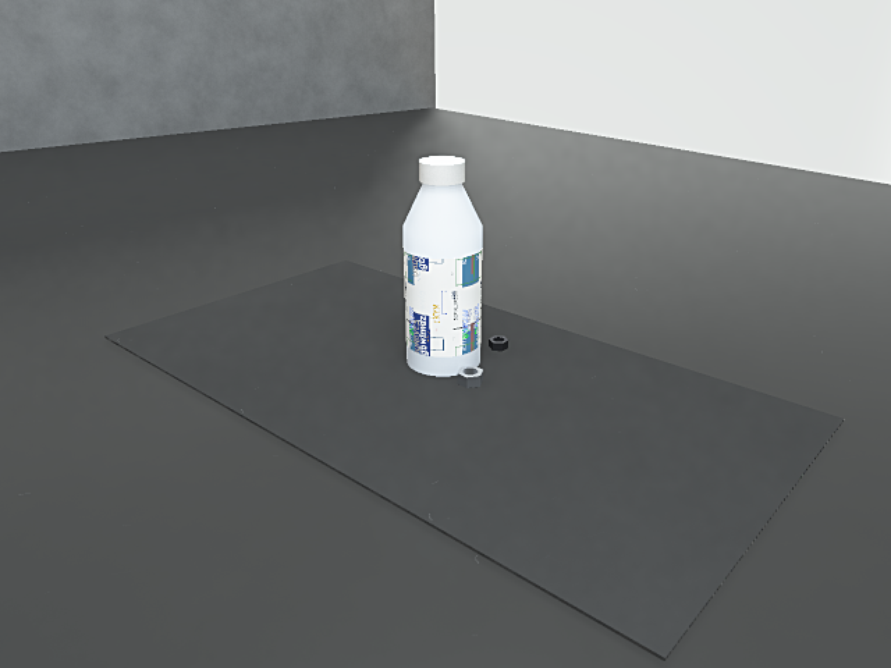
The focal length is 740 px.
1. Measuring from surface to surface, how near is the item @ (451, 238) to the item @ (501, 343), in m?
Approximately 0.012 metres
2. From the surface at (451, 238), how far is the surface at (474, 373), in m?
Approximately 0.096 metres
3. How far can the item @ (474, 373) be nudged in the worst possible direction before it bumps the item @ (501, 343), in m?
Approximately 0.044 metres
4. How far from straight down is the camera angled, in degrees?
Approximately 66°
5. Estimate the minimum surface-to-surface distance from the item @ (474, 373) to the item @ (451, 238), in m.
Approximately 0.005 metres
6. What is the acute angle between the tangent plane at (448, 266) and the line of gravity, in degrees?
Approximately 0°
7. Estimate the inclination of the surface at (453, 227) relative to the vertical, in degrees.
Approximately 26°
